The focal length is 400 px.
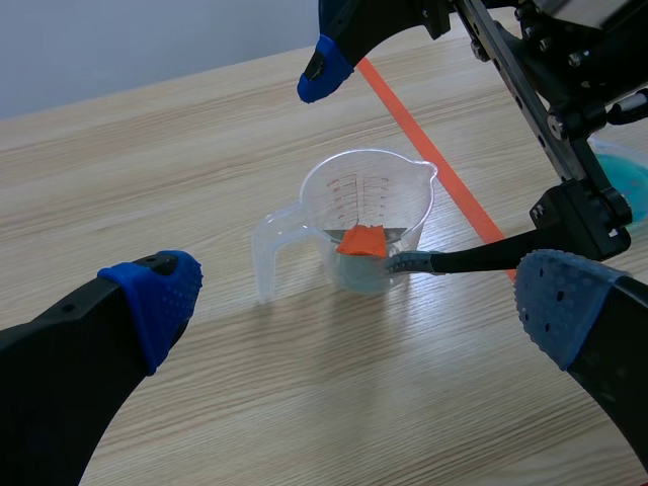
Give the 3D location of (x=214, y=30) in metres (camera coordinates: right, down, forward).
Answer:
(-0.298, -0.580, 1.038)

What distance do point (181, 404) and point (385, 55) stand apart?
1.633 ft

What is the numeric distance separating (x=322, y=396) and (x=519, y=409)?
0.136 m

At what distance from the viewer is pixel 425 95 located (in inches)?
19.10

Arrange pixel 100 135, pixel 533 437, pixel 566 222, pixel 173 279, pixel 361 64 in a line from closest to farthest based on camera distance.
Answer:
1. pixel 173 279
2. pixel 566 222
3. pixel 533 437
4. pixel 100 135
5. pixel 361 64

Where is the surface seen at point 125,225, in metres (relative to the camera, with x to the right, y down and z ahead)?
(-0.203, -0.026, 0.397)

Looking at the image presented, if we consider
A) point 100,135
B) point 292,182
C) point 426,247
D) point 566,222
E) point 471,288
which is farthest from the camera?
point 100,135

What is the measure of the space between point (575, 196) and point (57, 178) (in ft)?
1.650

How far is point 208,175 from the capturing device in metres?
0.430

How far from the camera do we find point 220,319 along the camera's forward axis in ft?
1.074

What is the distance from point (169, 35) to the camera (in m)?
0.917

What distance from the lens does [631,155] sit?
37.8cm

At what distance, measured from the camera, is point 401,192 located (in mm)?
312

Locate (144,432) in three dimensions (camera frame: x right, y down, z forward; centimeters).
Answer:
(-13.0, 12.9, 27.9)

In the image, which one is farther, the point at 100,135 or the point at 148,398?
the point at 100,135

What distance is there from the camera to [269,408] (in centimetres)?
28.3

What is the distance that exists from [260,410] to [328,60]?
9.06 inches

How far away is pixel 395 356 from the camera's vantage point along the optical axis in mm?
297

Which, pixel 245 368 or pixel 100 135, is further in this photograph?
pixel 100 135

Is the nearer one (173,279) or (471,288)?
(173,279)

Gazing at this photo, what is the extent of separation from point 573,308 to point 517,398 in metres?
0.221

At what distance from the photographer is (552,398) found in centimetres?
27.1
